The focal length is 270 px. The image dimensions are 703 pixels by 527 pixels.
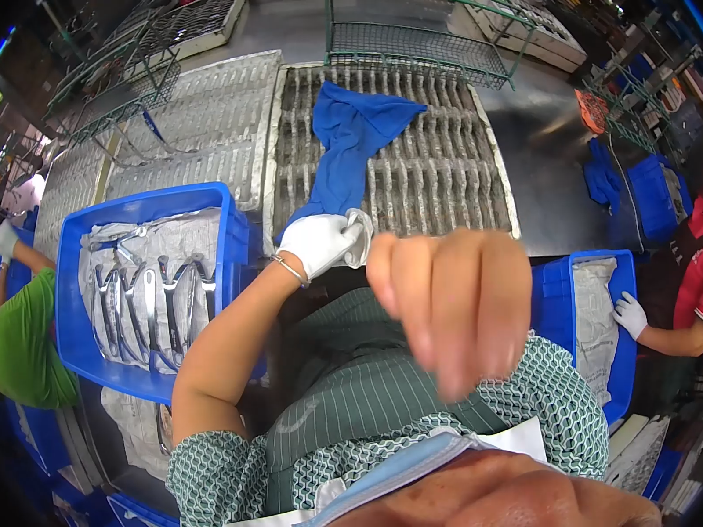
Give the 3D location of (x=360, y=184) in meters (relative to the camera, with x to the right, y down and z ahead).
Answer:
(0.018, -0.161, 0.538)

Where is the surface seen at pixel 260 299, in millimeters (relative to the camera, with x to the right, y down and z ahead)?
(-107, 42, 304)

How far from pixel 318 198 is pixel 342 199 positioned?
46mm

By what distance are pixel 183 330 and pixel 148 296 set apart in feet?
0.35

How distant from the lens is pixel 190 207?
437 millimetres

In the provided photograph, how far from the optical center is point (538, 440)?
134mm

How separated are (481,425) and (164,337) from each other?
52.9 centimetres

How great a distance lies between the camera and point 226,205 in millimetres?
372

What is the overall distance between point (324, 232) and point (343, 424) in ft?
0.73

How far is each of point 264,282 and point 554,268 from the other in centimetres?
62.8

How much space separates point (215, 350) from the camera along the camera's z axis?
27.6cm

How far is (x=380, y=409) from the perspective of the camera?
0.24m

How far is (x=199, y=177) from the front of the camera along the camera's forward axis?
1.810 feet

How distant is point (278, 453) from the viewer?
213 millimetres

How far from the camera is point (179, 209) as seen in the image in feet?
1.45

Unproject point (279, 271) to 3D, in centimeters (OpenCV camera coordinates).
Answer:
(-8.6, 1.0, 31.8)

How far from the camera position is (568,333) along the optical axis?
44.4 centimetres
